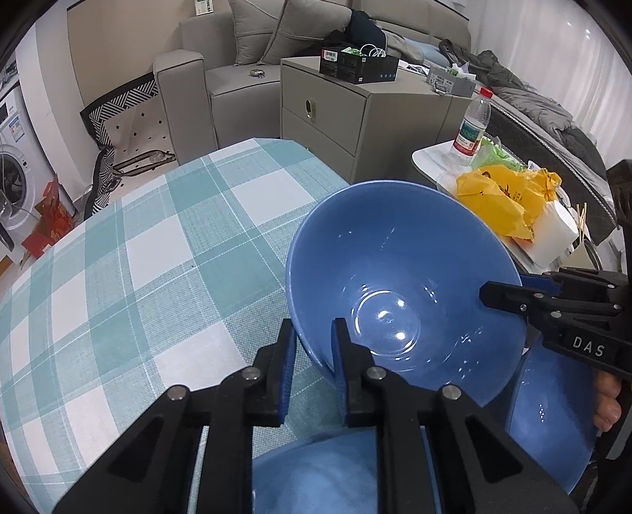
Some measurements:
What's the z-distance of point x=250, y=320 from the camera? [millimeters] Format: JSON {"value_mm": 200}
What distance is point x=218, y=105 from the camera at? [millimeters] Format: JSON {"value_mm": 786}
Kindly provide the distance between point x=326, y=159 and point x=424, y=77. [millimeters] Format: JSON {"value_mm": 495}
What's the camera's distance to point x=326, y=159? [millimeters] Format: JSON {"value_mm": 700}
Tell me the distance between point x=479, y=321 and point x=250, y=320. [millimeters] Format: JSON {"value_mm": 187}
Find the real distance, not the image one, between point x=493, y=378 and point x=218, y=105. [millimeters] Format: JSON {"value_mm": 1073}
